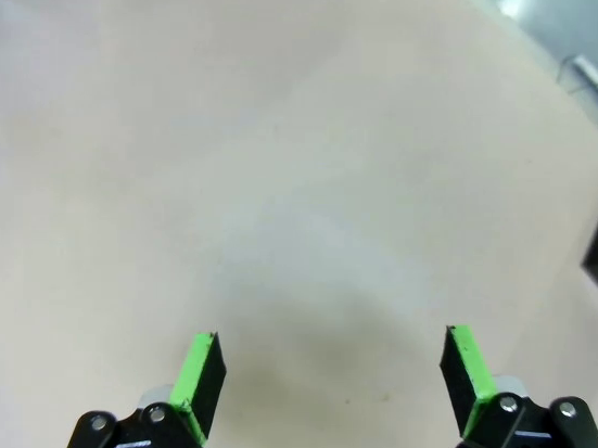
Input: Does the spot at pixel (x=50, y=347) or the spot at pixel (x=550, y=154) sit farther from the camera?
Output: spot at pixel (x=550, y=154)
Input: Calculate the distance from the spot at pixel (x=500, y=192) to the spot at pixel (x=550, y=154). Give it in m. A rough figure will do. Just the number.
Output: 0.07
Input: Could you tell me how far apart the spot at pixel (x=407, y=387) and the spot at pixel (x=326, y=28) really are, in m? A rough figure will do. Just the number.
Output: 0.27
Input: What depth would a depth sensor at the camera report for the spot at pixel (x=326, y=28), in m? A rough figure will do. Just the number.
Output: 0.28
